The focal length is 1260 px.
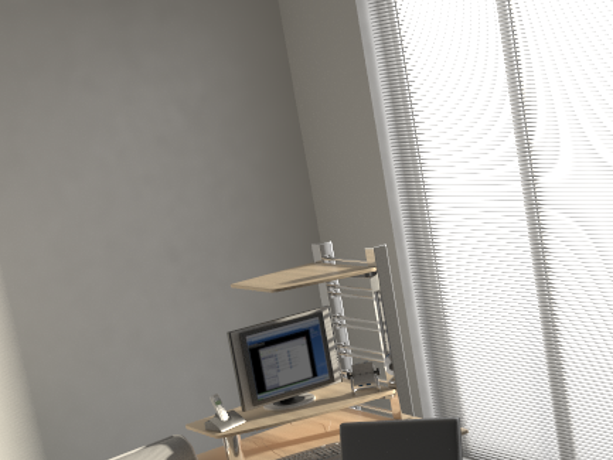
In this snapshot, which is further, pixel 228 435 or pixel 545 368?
pixel 545 368

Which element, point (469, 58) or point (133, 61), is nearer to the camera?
point (469, 58)

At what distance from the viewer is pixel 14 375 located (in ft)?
22.4

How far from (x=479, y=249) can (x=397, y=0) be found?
143 centimetres

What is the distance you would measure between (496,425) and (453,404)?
1.19 feet

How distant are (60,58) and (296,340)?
7.18 feet

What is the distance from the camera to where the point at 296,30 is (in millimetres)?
7519

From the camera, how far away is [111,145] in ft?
23.3

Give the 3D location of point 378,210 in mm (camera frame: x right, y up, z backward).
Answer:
(413, 112, -7186)

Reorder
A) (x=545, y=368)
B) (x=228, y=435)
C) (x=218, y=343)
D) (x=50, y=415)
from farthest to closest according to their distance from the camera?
(x=218, y=343) > (x=50, y=415) > (x=545, y=368) > (x=228, y=435)

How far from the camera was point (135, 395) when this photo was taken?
23.6 ft

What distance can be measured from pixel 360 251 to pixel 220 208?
852 mm

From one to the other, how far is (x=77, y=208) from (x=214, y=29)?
1.32 meters

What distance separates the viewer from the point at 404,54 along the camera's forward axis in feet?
22.9

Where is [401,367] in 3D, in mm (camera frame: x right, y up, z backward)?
(442, -642, -5839)

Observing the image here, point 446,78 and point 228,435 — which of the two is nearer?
point 228,435

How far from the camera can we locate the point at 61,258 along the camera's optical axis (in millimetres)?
6958

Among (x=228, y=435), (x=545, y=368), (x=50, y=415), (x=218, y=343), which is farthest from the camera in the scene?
(x=218, y=343)

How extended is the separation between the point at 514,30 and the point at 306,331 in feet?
5.71

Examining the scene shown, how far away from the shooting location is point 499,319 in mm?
6554

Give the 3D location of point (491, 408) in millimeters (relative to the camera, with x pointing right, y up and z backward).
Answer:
(1011, -974, -6766)

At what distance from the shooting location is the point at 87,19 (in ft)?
23.0

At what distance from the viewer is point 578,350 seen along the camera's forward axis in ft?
20.0
